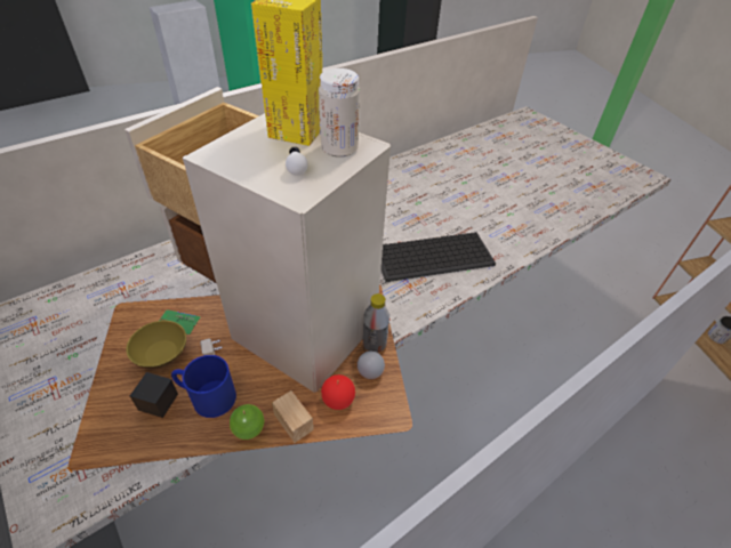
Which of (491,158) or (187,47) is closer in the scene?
(491,158)

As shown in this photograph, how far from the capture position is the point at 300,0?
25.82 inches

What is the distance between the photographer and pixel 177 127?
34.16 inches

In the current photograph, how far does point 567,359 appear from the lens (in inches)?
79.01

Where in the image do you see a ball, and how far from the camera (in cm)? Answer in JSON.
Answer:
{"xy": [370, 364], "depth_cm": 96.2}

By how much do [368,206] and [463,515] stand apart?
534 millimetres

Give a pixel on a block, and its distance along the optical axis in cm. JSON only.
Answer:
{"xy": [292, 416], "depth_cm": 88.1}

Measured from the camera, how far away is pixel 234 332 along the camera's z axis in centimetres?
102.7

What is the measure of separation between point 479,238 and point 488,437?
835 mm

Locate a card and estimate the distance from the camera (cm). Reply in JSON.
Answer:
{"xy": [181, 320], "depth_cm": 109.0}

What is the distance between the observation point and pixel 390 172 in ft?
5.09

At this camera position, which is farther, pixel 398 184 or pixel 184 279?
pixel 398 184

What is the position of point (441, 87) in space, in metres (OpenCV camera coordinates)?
(0.265, -0.652, 1.660)

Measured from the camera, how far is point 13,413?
0.92 metres

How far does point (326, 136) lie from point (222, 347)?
0.54 meters

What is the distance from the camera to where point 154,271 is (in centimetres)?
120.0

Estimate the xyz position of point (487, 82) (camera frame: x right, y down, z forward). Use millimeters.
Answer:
(459, -722, 1794)

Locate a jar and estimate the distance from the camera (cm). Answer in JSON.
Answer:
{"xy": [339, 112], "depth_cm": 69.1}

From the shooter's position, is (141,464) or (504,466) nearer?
(504,466)

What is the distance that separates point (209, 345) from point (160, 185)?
0.36 metres

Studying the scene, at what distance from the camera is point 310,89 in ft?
2.35
